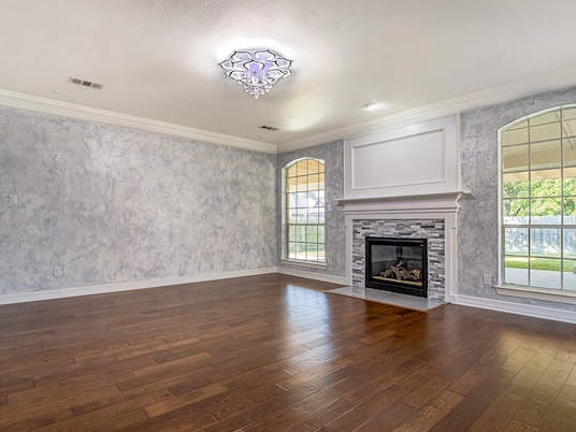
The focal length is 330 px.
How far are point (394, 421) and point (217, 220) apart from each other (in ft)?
17.4

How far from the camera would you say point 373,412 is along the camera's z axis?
79.7 inches

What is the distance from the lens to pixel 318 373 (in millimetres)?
2516

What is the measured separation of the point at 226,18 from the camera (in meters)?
2.81

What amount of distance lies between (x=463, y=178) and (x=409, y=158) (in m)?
0.90

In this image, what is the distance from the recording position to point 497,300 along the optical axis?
4.51m

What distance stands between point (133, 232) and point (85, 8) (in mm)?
3667

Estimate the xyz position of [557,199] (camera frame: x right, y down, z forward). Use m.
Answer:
(3.34, -0.21, 4.29)

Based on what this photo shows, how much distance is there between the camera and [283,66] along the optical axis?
3.59m

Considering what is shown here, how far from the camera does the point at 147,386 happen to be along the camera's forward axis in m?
2.29

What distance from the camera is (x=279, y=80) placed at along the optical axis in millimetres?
4038

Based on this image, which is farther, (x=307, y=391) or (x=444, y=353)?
(x=444, y=353)

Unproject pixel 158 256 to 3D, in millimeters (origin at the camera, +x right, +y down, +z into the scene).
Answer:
(-2328, 721, 5870)

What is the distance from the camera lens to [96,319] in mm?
3826

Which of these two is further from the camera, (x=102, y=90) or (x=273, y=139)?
(x=273, y=139)

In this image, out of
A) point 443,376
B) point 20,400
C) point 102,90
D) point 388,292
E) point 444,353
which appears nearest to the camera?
point 20,400

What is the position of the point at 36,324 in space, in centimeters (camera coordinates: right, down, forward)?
(-282, 121, 361)

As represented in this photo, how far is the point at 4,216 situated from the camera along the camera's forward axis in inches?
175

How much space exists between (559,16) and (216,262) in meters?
5.90

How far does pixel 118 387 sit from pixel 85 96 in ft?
13.3

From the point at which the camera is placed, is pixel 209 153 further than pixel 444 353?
Yes

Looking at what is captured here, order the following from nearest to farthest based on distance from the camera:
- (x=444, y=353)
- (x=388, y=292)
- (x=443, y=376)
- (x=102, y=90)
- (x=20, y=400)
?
(x=20, y=400)
(x=443, y=376)
(x=444, y=353)
(x=102, y=90)
(x=388, y=292)

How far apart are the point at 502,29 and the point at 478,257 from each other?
283 cm
